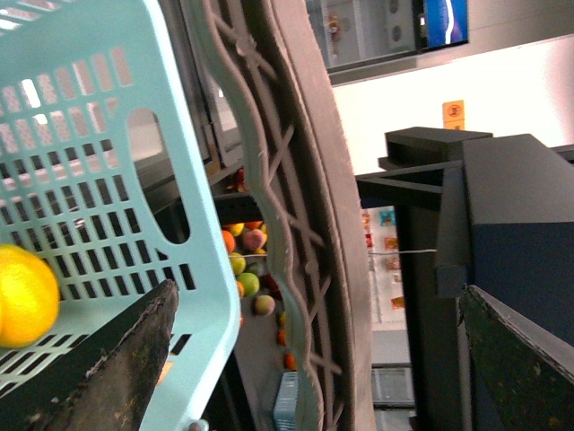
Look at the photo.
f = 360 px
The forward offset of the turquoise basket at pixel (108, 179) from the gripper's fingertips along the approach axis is 18.4 cm.
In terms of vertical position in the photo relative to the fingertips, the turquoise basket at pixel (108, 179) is further up.
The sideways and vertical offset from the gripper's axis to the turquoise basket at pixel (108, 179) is 15.0 cm to the left and 4.5 cm down.
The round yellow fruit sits 26.5 cm from the camera.
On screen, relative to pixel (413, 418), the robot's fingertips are higher.
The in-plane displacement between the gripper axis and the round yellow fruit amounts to 20.4 cm to the left and 11.3 cm down.
